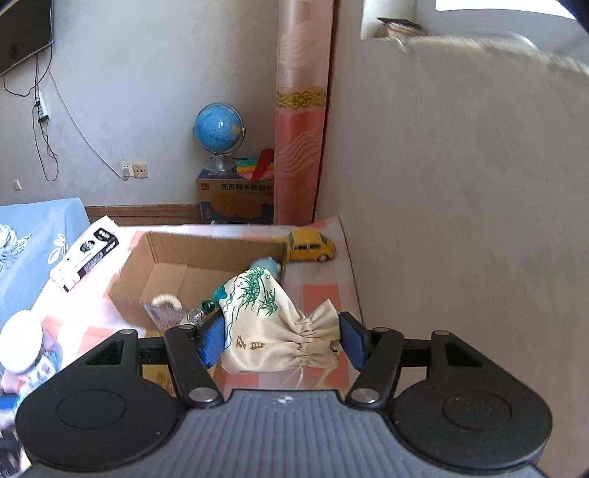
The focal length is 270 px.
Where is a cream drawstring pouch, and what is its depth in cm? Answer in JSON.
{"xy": [268, 336], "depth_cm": 13.0}
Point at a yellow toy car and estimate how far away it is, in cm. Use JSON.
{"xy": [305, 244], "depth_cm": 44.1}
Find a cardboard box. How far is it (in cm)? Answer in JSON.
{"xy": [187, 267], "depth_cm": 42.7}
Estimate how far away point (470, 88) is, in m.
0.133
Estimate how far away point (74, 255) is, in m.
0.415
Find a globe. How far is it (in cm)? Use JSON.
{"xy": [219, 131], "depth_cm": 94.5}
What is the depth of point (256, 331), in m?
0.129
